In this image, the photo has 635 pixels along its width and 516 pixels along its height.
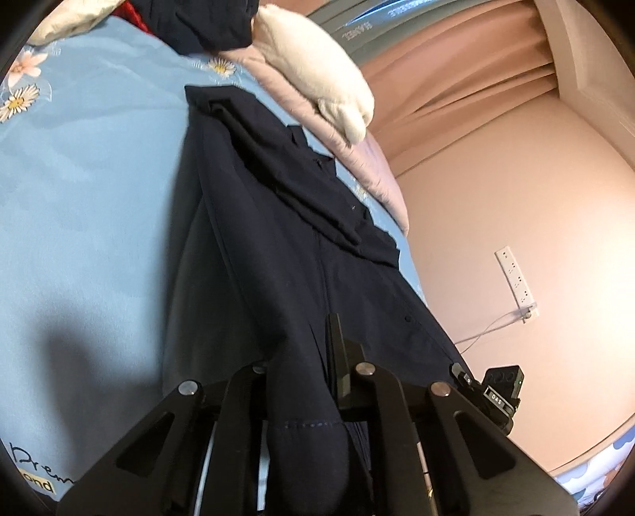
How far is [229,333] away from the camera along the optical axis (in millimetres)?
177

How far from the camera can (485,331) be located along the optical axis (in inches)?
33.91

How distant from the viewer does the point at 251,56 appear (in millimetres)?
425

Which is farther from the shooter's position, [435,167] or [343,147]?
[435,167]

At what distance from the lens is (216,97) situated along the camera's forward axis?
0.26 meters

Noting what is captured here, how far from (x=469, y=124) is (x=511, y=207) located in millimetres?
730

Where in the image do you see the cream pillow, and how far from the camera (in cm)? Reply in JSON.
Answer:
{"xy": [318, 68], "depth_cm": 48.4}

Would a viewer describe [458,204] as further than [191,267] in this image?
Yes

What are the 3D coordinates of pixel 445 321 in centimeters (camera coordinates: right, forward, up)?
(62.0, 104.1, -28.6)

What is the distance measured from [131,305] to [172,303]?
33 millimetres

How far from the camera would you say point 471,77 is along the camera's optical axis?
0.97m

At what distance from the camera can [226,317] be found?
0.596 feet

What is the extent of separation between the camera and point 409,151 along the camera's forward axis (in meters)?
1.53

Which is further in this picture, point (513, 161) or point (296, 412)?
point (513, 161)

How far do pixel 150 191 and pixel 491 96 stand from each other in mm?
1916

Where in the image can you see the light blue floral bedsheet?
(91, 191)

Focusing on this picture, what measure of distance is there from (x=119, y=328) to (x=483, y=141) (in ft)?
6.29

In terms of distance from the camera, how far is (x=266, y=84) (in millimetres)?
486

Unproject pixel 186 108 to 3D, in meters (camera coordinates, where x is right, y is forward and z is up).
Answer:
(-0.163, 0.235, 0.194)

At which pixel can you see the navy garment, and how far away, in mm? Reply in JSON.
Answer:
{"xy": [286, 246], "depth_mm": 289}

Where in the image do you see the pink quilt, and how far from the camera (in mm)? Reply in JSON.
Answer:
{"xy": [357, 159], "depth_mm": 761}
